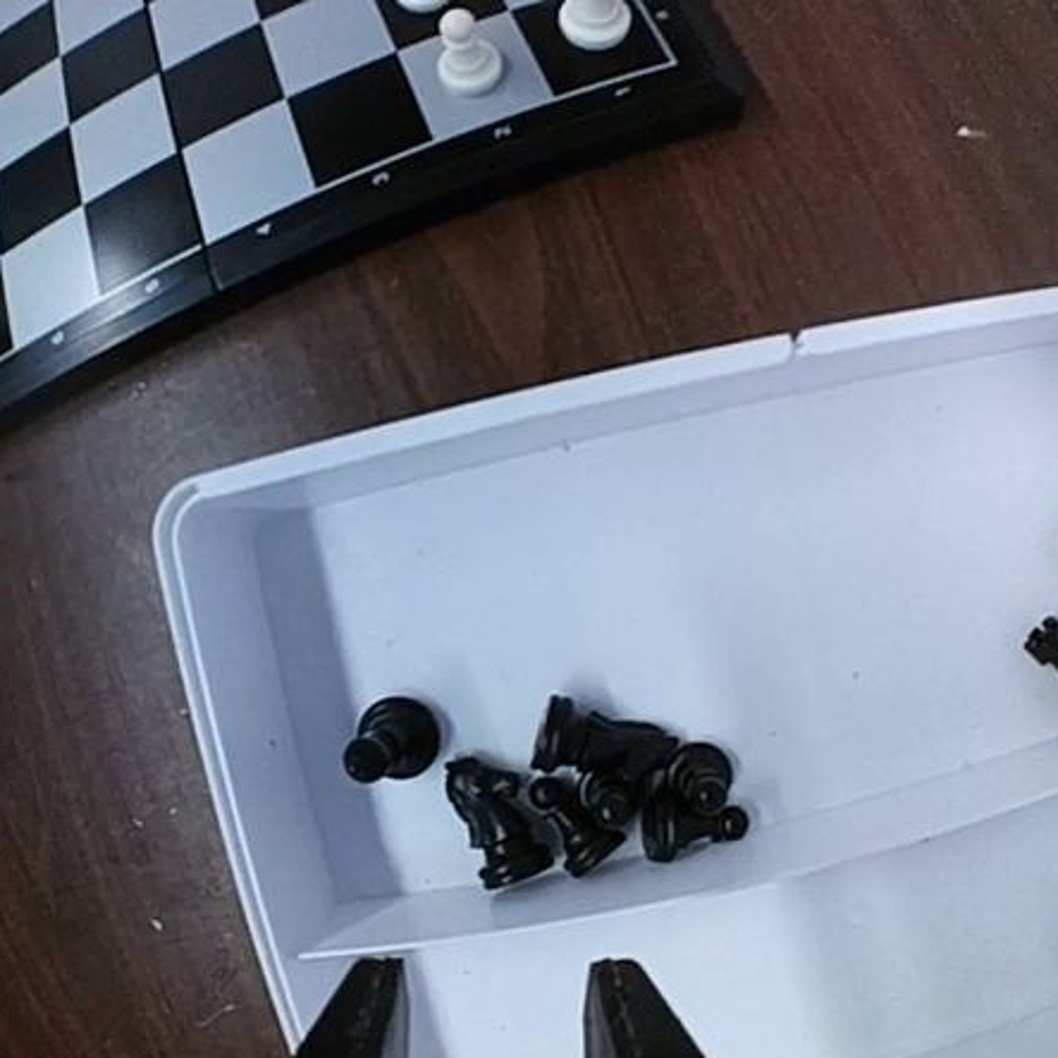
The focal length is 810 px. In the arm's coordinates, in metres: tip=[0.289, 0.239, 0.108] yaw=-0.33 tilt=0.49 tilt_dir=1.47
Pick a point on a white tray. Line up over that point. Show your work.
White tray: at (770, 548)
Spot straight below the gripper: (539, 832)
Error right in the picture ≈ 0.054 m
Error up in the picture ≈ 0.063 m
Picture right, in the arm's axes = (cos(yaw), sin(yaw)) = (cos(-0.33), sin(-0.33)) = (0.946, -0.324)
Picture up, in the arm's axes = (-sin(yaw), cos(yaw)) = (0.324, 0.946)
Move = error right · picture right + error up · picture up = 0.054 · (0.946, -0.324) + 0.063 · (0.324, 0.946) = (0.071, 0.042) m
Target = tip + move = (0.289, 0.239) + (0.071, 0.042) = (0.360, 0.281) m
Distance to move = √(0.071² + 0.042²) = 0.082 m
Already lined up (within 0.02 m)? 0.082 ≥ 0.02, so no
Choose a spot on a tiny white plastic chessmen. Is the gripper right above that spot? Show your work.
Tiny white plastic chessmen: at (474, 60)
Spot straight below the gripper: (539, 832)
Error right in the picture ≈ -0.009 m
Error up in the picture ≈ 0.182 m
Picture right, in the arm's axes = (cos(yaw), sin(yaw)) = (cos(-0.33), sin(-0.33)) = (0.946, -0.324)
Picture up, in the arm's axes = (-sin(yaw), cos(yaw)) = (0.324, 0.946)
Move = error right · picture right + error up · picture up = -0.009 · (0.946, -0.324) + 0.182 · (0.324, 0.946) = (0.050, 0.175) m
Target = tip + move = (0.289, 0.239) + (0.050, 0.175) = (0.339, 0.414) m
Distance to move = √(0.050² + 0.175²) = 0.182 m
Lined up (within 0.02 m)? 0.182 ≥ 0.02, so no
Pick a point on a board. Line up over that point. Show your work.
Board: at (96, 168)
Spot straight below the gripper: (539, 832)
Error right in the picture ≈ -0.119 m
Error up in the picture ≈ 0.175 m
Picture right, in the arm's axes = (cos(yaw), sin(yaw)) = (cos(-0.33), sin(-0.33)) = (0.946, -0.324)
Picture up, in the arm's axes = (-sin(yaw), cos(yaw)) = (0.324, 0.946)
Move = error right · picture right + error up · picture up = -0.119 · (0.946, -0.324) + 0.175 · (0.324, 0.946) = (-0.056, 0.204) m
Target = tip + move = (0.289, 0.239) + (-0.056, 0.204) = (0.233, 0.443) m
Distance to move = √((-0.056)² + 0.204²) = 0.212 m
Already lined up (within 0.02 m)? 0.212 ≥ 0.02, so no
